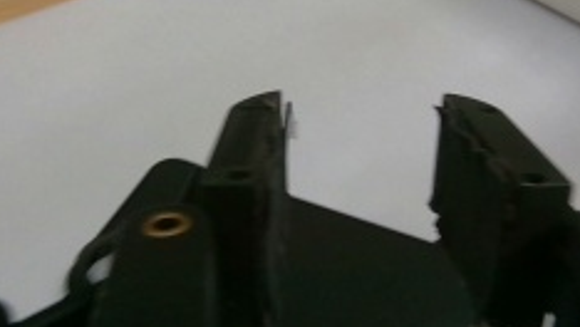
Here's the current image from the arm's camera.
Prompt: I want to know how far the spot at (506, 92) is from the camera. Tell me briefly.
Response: The spot at (506, 92) appears at a camera distance of 293 mm.

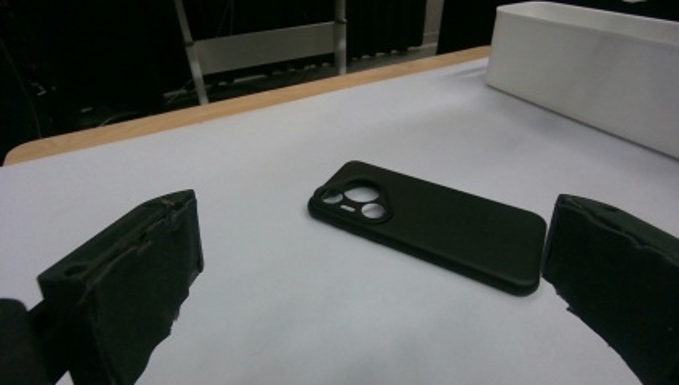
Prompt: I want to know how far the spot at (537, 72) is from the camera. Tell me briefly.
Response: The spot at (537, 72) appears at a camera distance of 403 mm.

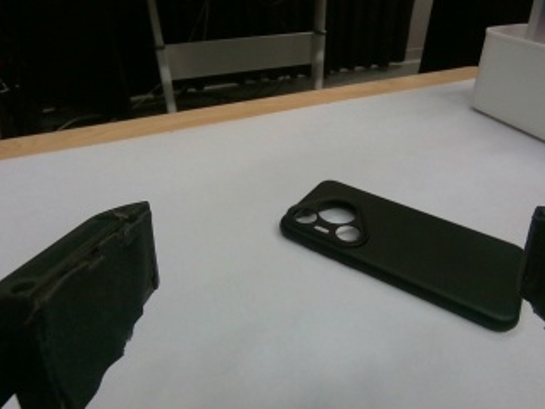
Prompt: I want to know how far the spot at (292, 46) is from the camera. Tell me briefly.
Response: The spot at (292, 46) appears at a camera distance of 1812 mm.

